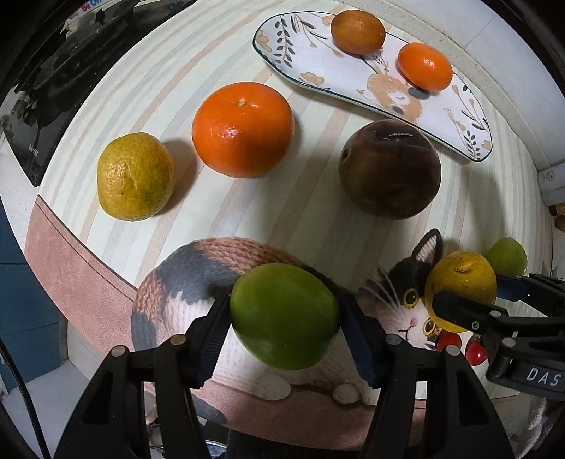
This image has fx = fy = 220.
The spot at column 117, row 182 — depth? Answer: 102 mm
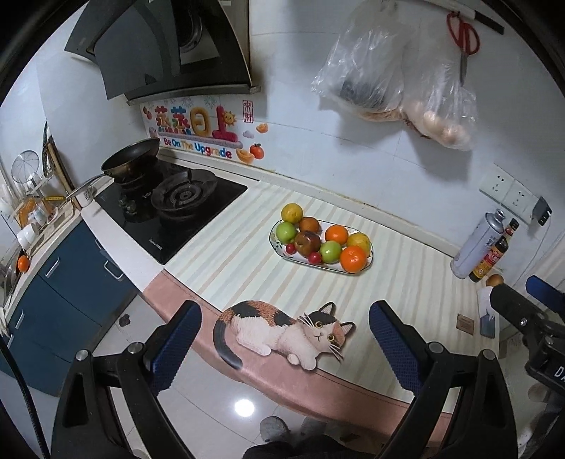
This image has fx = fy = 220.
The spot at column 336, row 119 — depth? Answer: 511 mm
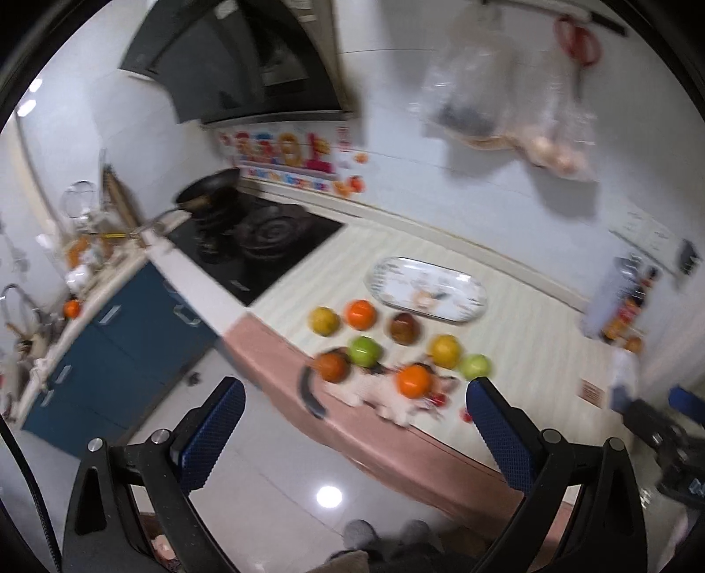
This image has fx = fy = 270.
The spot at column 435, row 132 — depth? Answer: 529 mm
